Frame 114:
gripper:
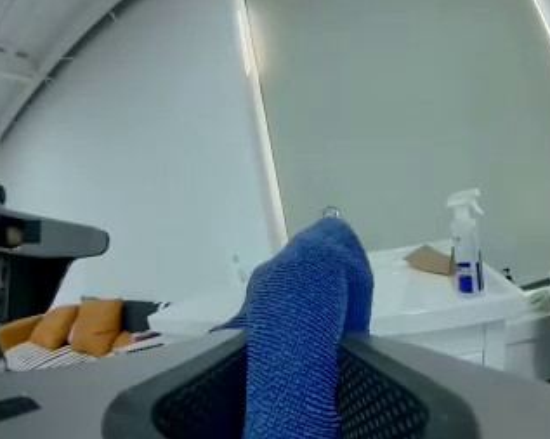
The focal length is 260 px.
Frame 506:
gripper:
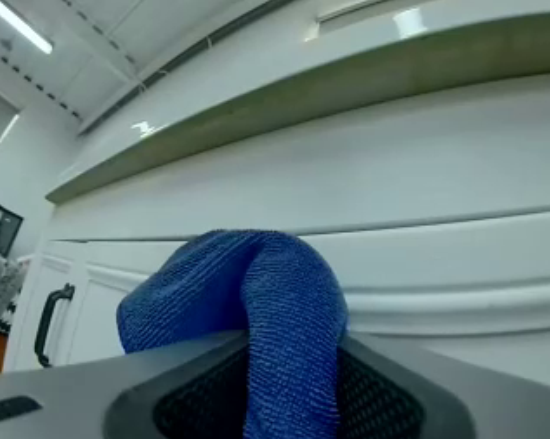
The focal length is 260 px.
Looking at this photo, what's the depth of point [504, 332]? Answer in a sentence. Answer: From the look of it, point [504, 332] is 0.08 m from the camera.
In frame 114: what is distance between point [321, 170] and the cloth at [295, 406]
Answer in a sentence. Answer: The vector from point [321, 170] to the cloth at [295, 406] has a length of 1.18 m.
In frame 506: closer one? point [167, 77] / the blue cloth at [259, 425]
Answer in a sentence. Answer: Between point [167, 77] and the blue cloth at [259, 425], the one closer to the camera is the blue cloth at [259, 425].
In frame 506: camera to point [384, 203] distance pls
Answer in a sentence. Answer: From where the picture was taken, point [384, 203] is about 0.14 m away.
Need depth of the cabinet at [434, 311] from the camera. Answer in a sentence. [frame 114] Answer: The range from the camera to the cabinet at [434, 311] is 0.47 m.
